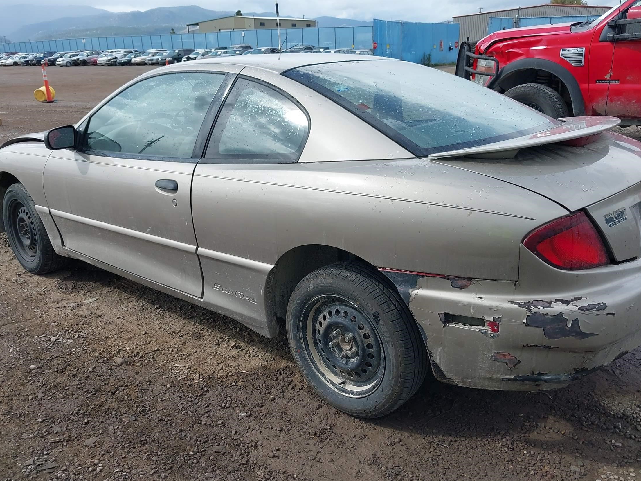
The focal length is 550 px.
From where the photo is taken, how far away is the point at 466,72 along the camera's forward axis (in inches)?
309

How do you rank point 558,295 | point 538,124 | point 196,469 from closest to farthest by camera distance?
point 558,295
point 196,469
point 538,124

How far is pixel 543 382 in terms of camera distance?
2.02 m

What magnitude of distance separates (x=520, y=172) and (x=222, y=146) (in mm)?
1448

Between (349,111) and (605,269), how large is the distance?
1223 millimetres

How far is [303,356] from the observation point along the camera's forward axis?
2632 mm

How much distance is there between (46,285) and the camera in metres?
4.10

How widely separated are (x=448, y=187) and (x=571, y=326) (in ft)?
2.13

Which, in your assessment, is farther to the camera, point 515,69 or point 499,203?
point 515,69

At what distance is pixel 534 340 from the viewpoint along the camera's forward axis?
6.33ft

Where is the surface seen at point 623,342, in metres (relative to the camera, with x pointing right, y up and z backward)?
(1.12, -0.38, -2.01)

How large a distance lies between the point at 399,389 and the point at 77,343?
2.02m

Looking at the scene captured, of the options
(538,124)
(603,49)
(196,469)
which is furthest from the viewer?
(603,49)

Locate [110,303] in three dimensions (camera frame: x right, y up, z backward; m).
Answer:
(-1.43, -0.43, -3.79)

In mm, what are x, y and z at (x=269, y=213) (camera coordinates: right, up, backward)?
(-226, 120, -2456)

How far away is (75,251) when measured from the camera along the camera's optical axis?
3730 mm

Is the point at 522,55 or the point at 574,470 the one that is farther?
the point at 522,55

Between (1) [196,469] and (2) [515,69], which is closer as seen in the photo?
(1) [196,469]

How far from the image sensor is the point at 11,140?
4267 millimetres

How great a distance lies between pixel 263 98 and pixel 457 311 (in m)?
1.41

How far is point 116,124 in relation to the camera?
3426 millimetres

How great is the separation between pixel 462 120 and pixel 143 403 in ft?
6.70

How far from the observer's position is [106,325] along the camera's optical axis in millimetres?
3489
